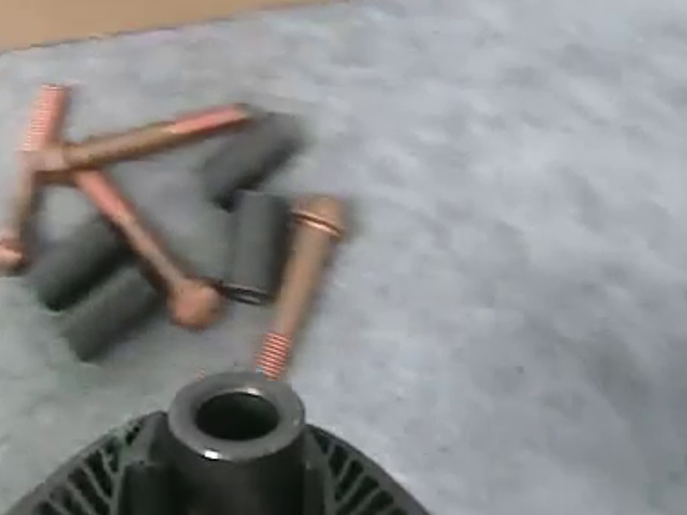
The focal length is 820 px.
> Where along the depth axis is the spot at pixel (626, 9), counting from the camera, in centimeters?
29.3cm
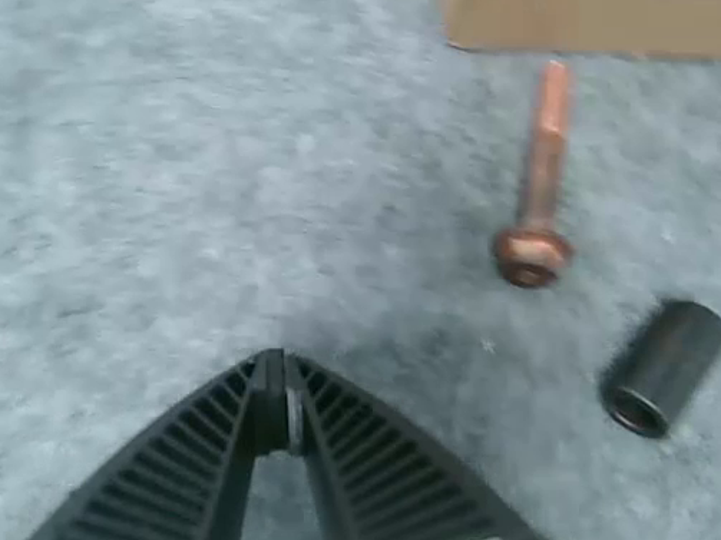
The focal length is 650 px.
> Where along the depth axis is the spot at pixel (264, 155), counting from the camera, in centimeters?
18.1cm
